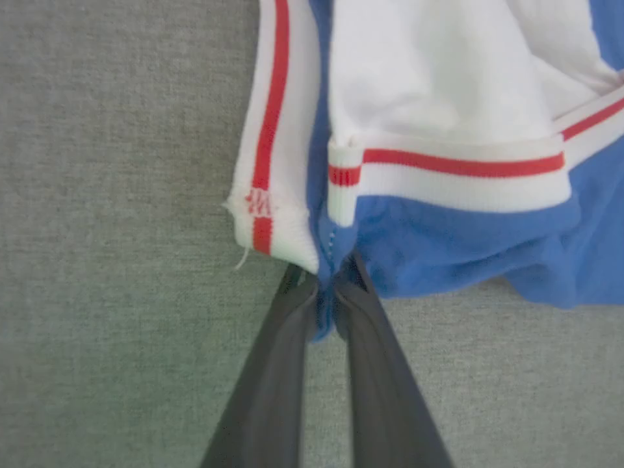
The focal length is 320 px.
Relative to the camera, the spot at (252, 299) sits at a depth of eleven centimetres.
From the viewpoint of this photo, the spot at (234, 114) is ten centimetres away.
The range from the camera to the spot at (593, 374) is fourteen centimetres.
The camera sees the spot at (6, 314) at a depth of nine centimetres.
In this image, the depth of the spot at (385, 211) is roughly ten centimetres.
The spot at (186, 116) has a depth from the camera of ten centimetres.
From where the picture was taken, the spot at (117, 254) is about ten centimetres away.
